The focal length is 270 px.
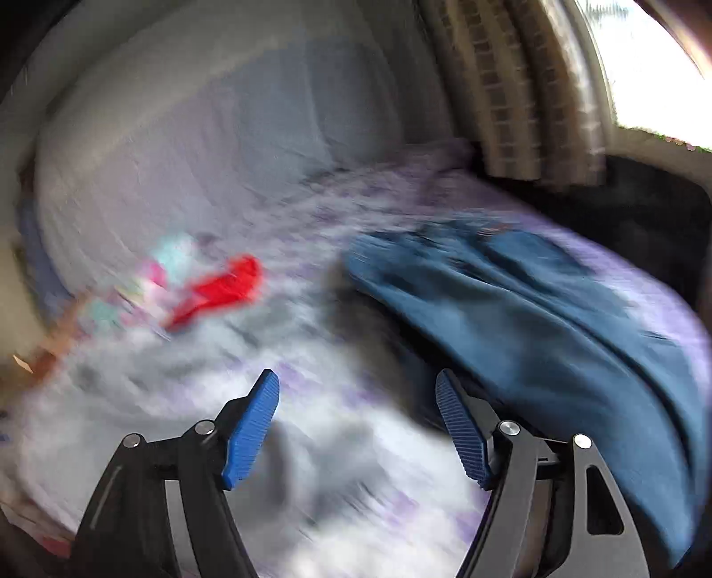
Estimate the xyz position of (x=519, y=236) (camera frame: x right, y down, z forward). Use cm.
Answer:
(22.9, -9.2, 33.6)

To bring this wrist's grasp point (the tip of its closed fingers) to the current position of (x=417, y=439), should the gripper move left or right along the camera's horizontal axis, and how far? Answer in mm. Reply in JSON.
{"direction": "right", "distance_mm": 44}

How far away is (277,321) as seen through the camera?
0.405 meters

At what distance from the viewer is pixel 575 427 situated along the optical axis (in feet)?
0.374

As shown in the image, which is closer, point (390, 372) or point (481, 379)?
point (481, 379)

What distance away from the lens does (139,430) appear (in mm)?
249

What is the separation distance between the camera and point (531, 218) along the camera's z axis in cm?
45.4

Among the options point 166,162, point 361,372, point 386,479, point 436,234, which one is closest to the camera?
point 386,479

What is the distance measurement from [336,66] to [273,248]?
625 mm

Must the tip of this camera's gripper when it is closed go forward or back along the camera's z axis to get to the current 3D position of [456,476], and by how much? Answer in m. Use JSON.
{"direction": "forward", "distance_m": 0.023}

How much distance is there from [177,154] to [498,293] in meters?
1.060

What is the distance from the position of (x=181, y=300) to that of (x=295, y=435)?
1.455 ft

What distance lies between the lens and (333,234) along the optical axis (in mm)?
672

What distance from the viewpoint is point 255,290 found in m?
0.514

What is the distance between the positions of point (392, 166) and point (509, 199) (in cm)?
35.1

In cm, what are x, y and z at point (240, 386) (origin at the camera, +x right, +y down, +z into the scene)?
(-13.8, 10.0, 29.4)

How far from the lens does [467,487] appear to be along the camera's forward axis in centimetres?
14.3

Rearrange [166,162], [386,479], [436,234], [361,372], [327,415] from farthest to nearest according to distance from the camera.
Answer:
[166,162] > [436,234] > [361,372] > [327,415] > [386,479]

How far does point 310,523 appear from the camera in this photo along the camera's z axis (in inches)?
5.73

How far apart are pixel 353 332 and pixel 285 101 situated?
0.782 m

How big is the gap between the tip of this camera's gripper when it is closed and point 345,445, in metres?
0.107

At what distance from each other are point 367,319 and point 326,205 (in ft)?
1.680

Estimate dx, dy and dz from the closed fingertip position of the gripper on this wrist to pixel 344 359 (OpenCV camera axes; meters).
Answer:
(-0.015, 0.026, 0.164)

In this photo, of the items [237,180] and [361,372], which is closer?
[361,372]

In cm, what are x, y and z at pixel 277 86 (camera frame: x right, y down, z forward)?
(-25.4, -68.4, 65.0)

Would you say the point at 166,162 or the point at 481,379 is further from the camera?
the point at 166,162

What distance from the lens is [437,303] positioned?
0.852ft
